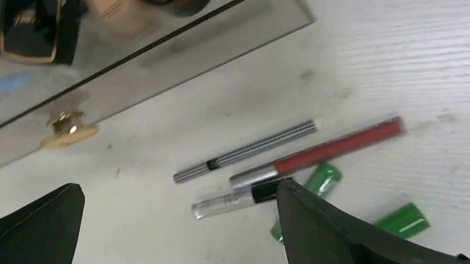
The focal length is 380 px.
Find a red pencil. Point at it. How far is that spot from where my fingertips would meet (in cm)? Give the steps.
Where the fingertips would meet: at (179, 190), depth ≈ 14.9 cm
Red pencil: at (330, 149), depth ≈ 27.5 cm
Forward = object depth - fingertip depth = 27.5 - 14.9 = 12.6 cm
Right of the fingertips ≈ 10.5 cm
Down from the fingertips ≈ -1.3 cm
Distance = sqrt(forward^2 + right^2 + down^2) = sqrt(12.6^2 + 10.5^2 + (-1.3)^2) = 16.5 cm
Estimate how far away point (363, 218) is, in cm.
27.3
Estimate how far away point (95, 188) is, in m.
0.389
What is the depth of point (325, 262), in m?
0.096
